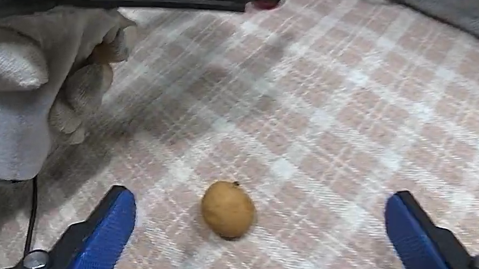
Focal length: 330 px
The small tan round fruit at (227, 209) width, in inches?
1.0 in
camera to the small tan round fruit at (227, 209) distance pls
(in inches)
6.1 in
